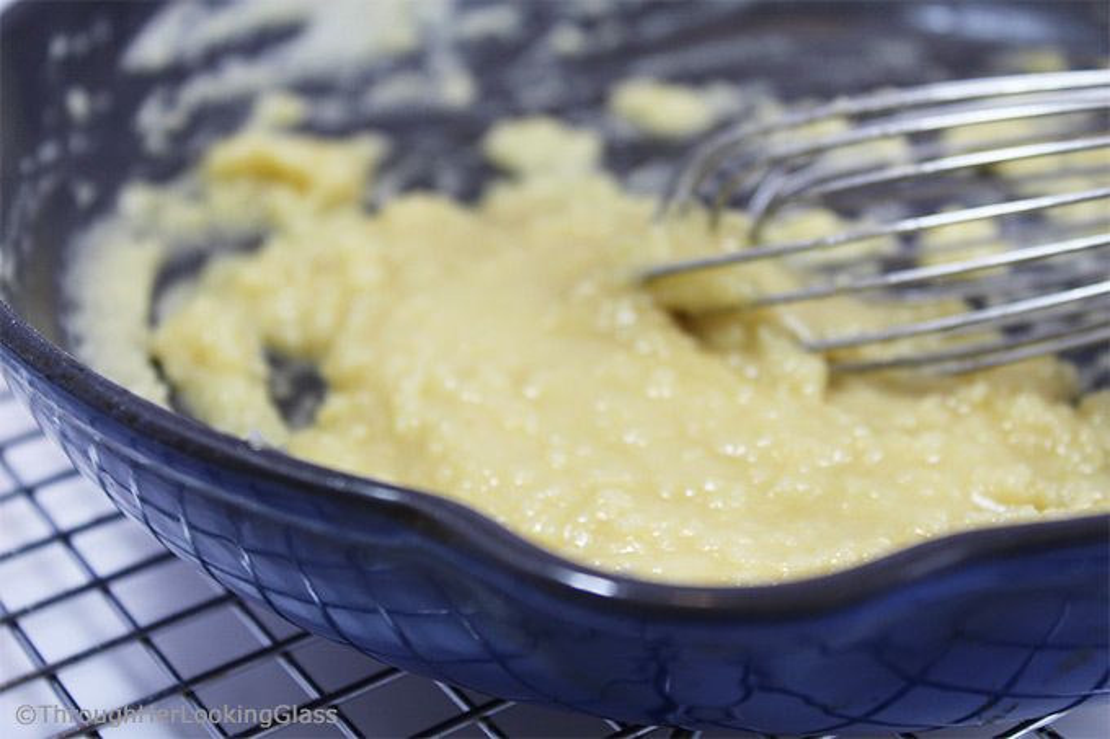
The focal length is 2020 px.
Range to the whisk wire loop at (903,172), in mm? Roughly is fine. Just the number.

364

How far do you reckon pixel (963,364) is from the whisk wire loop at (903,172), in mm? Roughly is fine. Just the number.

43

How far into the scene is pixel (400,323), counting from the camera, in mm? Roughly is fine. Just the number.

396

